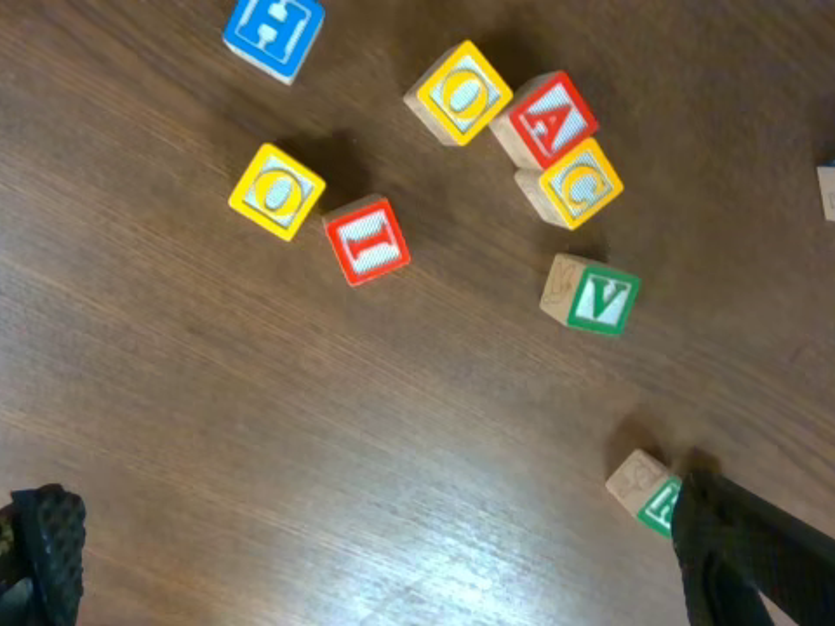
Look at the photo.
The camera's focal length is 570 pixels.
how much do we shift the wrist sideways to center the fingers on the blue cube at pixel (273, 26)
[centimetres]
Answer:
left 3.3
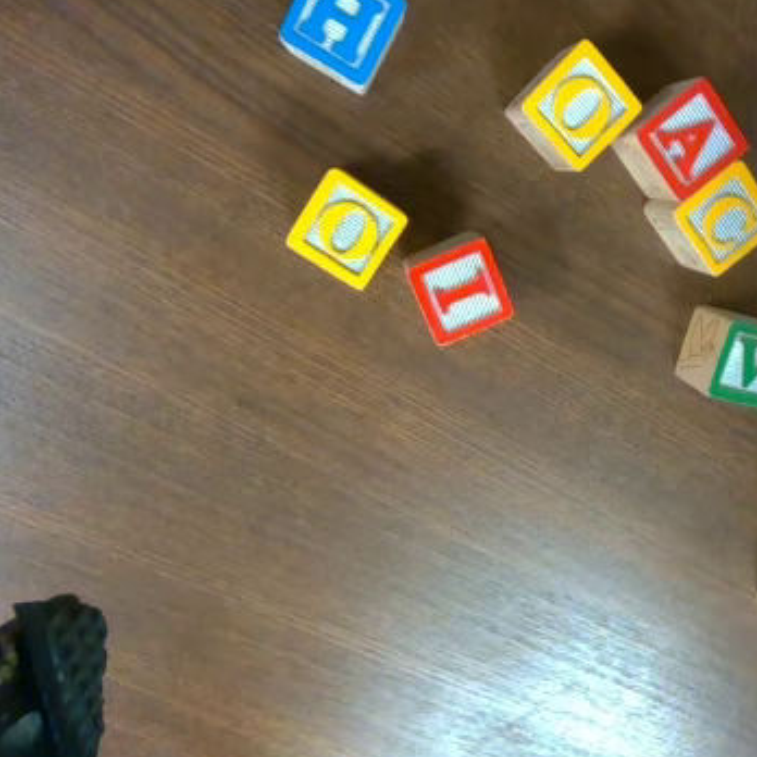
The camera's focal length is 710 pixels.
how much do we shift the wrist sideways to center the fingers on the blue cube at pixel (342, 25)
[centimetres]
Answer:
left 3.3
